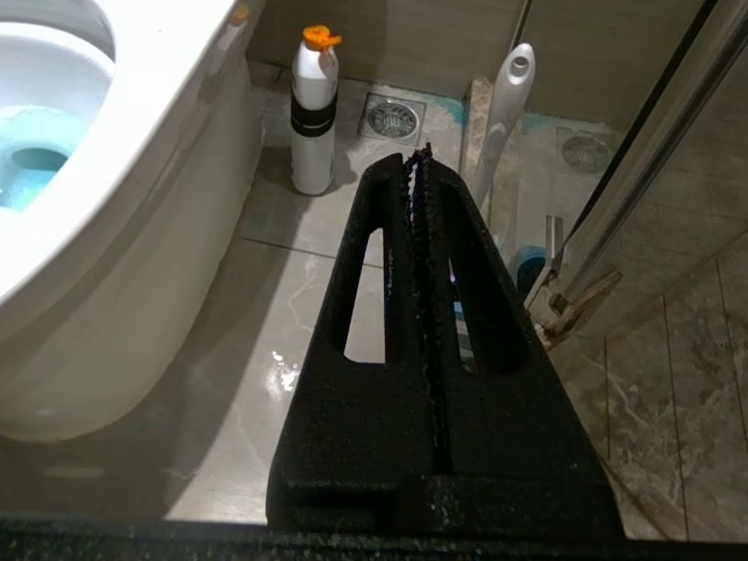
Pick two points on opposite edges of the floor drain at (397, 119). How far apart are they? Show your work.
Physical size ~ 9.6 cm
Endpoints: (363, 113), (421, 124)
Size in the image = sqrt((421 - 363)**2 + (124 - 113)**2) = 59 px
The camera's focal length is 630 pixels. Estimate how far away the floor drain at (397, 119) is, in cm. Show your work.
Distance = focal length * physical size / size in the image = 630 * 9.6 / 59 = 102.5 cm
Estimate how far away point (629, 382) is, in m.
0.780
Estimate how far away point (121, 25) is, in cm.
52.7
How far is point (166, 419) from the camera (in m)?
0.739
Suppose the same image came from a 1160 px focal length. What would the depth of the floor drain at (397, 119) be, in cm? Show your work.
Distance = focal length * physical size / size in the image = 1160 * 9.6 / 59 = 188.7 cm
